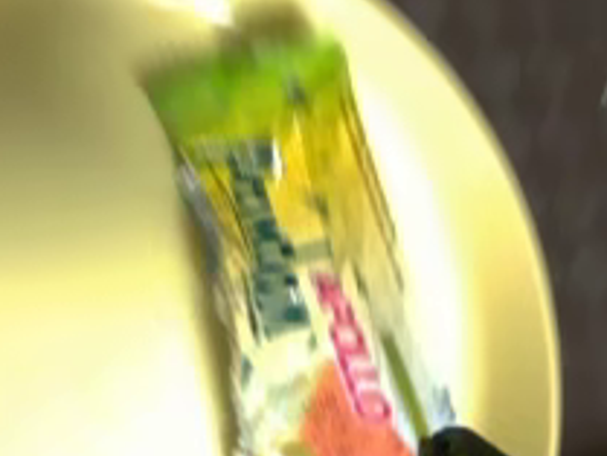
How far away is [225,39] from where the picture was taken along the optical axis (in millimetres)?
191

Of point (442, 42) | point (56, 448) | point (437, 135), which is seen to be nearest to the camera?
point (56, 448)

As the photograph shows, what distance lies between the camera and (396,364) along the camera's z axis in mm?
198

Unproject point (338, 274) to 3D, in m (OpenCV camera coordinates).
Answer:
(0.006, 0.009, 0.197)

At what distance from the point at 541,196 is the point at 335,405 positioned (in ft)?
0.27

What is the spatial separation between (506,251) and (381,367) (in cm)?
3.8

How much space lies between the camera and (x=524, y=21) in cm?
24.3

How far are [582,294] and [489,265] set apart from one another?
0.05 m

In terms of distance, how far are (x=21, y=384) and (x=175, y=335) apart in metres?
0.03

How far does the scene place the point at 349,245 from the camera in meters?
0.20

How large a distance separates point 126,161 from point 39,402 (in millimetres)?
51

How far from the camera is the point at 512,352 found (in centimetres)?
21.2

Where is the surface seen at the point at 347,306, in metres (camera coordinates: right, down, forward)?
(0.008, 0.016, 0.197)

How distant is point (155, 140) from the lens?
0.19 meters

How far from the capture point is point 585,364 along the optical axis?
0.805ft

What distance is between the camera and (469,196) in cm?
20.8

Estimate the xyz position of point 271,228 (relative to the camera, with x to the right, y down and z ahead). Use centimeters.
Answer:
(-0.7, 0.0, 19.3)

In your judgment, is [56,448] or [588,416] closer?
[56,448]

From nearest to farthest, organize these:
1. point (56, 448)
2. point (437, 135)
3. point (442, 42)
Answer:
point (56, 448), point (437, 135), point (442, 42)

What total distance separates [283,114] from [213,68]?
17 mm

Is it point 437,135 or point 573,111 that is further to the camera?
point 573,111

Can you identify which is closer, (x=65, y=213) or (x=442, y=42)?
(x=65, y=213)

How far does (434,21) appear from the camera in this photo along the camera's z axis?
0.23m
